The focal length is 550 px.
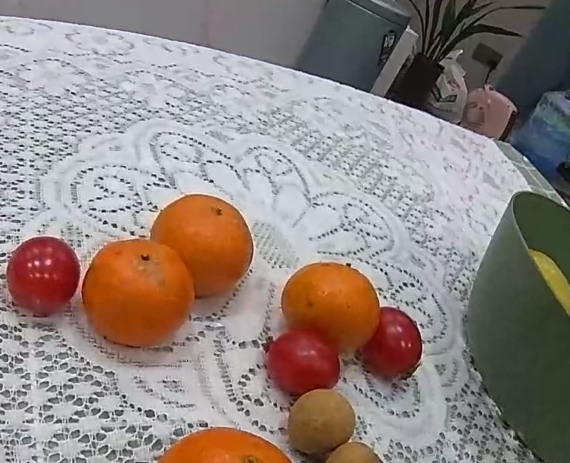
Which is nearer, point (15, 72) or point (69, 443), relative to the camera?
point (69, 443)

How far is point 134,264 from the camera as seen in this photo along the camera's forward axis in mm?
200

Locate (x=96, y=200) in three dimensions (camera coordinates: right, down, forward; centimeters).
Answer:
(-9.7, -1.8, 27.7)

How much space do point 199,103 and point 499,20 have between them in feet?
7.601

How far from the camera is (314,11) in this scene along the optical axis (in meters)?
1.752

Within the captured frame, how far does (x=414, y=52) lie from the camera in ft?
6.881

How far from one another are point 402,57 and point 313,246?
71.35 inches

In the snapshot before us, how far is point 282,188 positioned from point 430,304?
12.2cm

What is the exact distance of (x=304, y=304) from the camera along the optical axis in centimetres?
23.8

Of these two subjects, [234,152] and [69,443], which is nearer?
[69,443]

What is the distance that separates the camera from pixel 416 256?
376 millimetres

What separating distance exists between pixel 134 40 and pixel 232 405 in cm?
37.6

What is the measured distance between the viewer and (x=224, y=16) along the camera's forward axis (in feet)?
5.475

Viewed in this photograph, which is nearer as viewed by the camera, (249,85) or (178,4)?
(249,85)

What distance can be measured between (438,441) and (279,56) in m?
1.731

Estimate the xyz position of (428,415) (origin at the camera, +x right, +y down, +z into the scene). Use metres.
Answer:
(0.074, 0.089, 0.260)

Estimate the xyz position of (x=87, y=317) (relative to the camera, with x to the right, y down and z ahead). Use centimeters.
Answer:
(-7.6, 3.2, 20.3)

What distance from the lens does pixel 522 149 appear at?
8.182 feet

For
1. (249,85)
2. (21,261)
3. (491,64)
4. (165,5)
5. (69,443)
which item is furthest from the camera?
(491,64)

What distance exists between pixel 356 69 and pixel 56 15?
919mm

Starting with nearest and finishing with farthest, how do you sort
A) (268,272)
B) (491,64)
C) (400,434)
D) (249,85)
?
(400,434) < (268,272) < (249,85) < (491,64)

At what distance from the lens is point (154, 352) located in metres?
0.218

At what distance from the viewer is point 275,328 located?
0.850 feet
